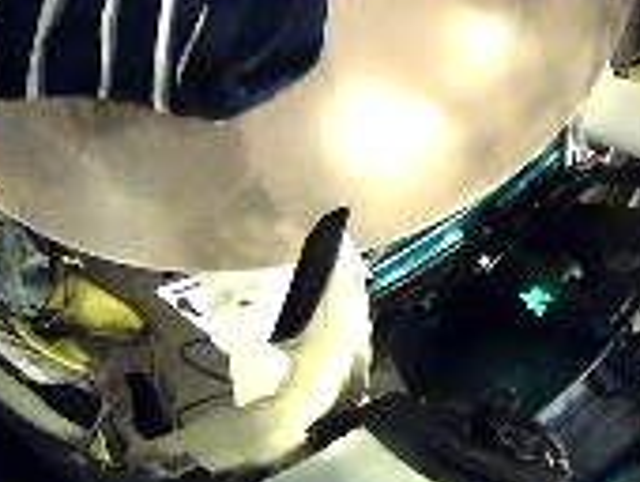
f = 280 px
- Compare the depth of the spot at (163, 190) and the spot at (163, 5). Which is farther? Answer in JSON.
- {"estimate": "spot at (163, 190)"}
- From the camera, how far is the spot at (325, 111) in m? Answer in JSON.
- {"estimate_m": 0.117}
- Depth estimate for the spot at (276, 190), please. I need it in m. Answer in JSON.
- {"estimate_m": 0.139}
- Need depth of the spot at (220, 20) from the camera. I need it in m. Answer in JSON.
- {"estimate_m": 0.079}
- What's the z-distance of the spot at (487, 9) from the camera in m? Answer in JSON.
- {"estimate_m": 0.098}
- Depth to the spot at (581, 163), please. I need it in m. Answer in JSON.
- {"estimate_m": 0.309}
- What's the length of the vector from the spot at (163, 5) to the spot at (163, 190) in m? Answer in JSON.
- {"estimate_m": 0.078}
